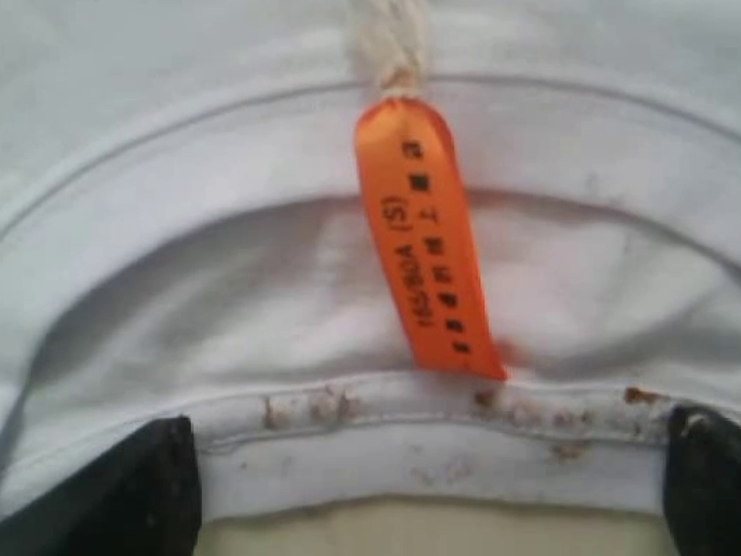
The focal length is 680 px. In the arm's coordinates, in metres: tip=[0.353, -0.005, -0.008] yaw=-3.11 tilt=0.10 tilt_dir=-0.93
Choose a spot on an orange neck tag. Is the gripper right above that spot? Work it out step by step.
Orange neck tag: pixel (425, 243)
Spot straight below the gripper: (432, 448)
Gap right in the image ≈ -0.001 m
Gap up in the image ≈ 0.042 m
Image right, in the arm's axes = (cos(yaw), sin(yaw)) = (cos(-3.11), sin(-3.11)) = (-1.000, -0.032)
Image up, in the arm's axes = (-sin(yaw), cos(yaw)) = (0.032, -1.000)
Move = gap right · image right + gap up · image up = -0.001 · (-1.000, -0.032) + 0.042 · (0.032, -1.000) = (0.002, -0.042) m
Target = tip + move = (0.353, -0.005) + (0.002, -0.042) = (0.355, -0.047) m
Length of the move = √(0.002² + (-0.042)²) = 0.042 m
Lined up (within 0.02 m)? 0.042 ≥ 0.02, so no
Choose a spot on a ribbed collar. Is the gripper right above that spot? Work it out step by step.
Ribbed collar: pixel (439, 457)
Spot straight below the gripper: (432, 448)
Gap right in the image ≈ 0.001 m
Gap up in the image ≈ -0.001 m
Image right, in the arm's axes = (cos(yaw), sin(yaw)) = (cos(-3.11), sin(-3.11)) = (-1.000, -0.032)
Image up, in the arm's axes = (-sin(yaw), cos(yaw)) = (0.032, -1.000)
Move = gap right · image right + gap up · image up = 0.001 · (-1.000, -0.032) + (-0.001) · (0.032, -1.000) = (-0.001, 0.001) m
Target = tip + move = (0.353, -0.005) + (-0.001, 0.001) = (0.352, -0.004) m
Length of the move = √((-0.001)² + 0.001²) = 0.001 m
Lined up (within 0.02 m)? 0.001 < 0.02, so yes
